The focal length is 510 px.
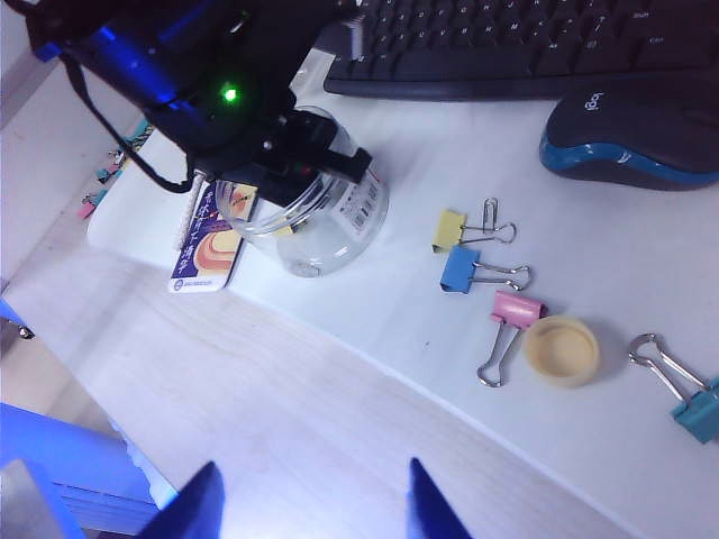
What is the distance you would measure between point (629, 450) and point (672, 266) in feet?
0.291

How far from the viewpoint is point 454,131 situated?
1.187 ft

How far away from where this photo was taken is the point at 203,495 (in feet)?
0.283

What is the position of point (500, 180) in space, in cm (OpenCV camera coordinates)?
(8.4, -5.5, 32.0)

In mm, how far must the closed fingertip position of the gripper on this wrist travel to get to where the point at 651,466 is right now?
174

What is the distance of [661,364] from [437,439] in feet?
0.473

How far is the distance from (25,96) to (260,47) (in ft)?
1.993

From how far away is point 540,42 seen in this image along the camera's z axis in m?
0.325

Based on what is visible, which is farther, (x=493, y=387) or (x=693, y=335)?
(x=493, y=387)

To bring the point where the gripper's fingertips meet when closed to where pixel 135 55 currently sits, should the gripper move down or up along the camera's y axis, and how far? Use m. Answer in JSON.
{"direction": "up", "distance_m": 0.125}

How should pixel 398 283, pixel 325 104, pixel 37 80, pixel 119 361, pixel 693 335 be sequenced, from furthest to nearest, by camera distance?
pixel 37 80 → pixel 119 361 → pixel 325 104 → pixel 398 283 → pixel 693 335

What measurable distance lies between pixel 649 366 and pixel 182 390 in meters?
0.380

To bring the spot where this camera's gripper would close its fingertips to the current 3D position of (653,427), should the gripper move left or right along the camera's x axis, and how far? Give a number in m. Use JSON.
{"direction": "right", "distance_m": 0.129}

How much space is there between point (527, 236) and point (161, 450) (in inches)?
13.80

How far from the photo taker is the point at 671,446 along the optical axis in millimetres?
208

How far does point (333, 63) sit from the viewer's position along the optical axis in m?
0.445

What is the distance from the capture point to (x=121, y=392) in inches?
19.86

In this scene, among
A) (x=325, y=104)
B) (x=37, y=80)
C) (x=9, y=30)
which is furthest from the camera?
(x=37, y=80)

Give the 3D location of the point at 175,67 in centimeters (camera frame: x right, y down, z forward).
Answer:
(-8.3, -8.7, 22.4)

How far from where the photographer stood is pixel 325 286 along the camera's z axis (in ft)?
1.156

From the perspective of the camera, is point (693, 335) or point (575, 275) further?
point (575, 275)

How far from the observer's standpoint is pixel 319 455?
1.173ft

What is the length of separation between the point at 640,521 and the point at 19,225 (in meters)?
0.830

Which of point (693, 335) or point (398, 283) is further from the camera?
point (398, 283)

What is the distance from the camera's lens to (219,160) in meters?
0.265

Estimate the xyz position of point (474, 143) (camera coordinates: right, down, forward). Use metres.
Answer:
(0.074, -0.084, 0.346)

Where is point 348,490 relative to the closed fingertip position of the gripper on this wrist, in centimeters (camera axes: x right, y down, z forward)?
(-0.2, 10.8, 23.8)
